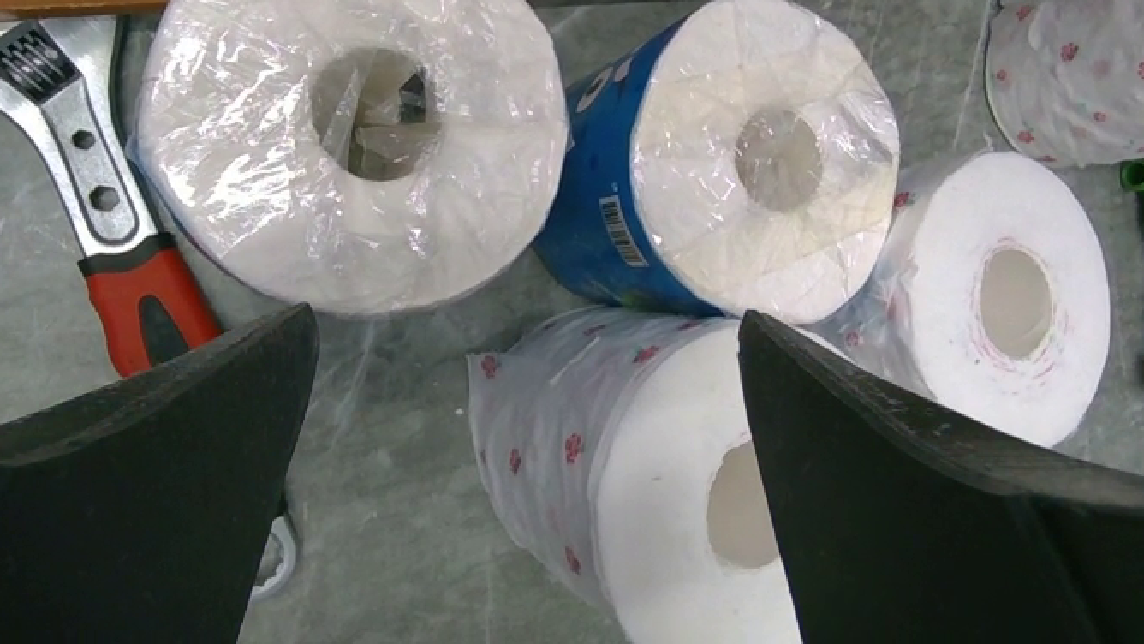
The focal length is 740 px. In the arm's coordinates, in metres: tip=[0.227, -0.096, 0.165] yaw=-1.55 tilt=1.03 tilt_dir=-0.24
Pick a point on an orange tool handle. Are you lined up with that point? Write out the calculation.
Orange tool handle: at (149, 305)
Spot straight below the gripper: (378, 312)
Gap right in the image ≈ -0.079 m
Gap up in the image ≈ 0.002 m
Image right, in the arm's axes = (cos(yaw), sin(yaw)) = (cos(-1.55), sin(-1.55)) = (0.021, -1.000)
Image up, in the arm's axes = (-sin(yaw), cos(yaw)) = (1.000, 0.021)
Move = gap right × image right + gap up × image up = -0.079 × (0.021, -1.000) + 0.002 × (1.000, 0.021) = (0.000, 0.079) m
New position = tip + move = (0.227, -0.096) + (0.000, 0.079) = (0.227, -0.017) m
Length of the move = √(0.000² + 0.079²) = 0.079 m
Lined up (within 0.02 m)? 0.079 ≥ 0.02, so no
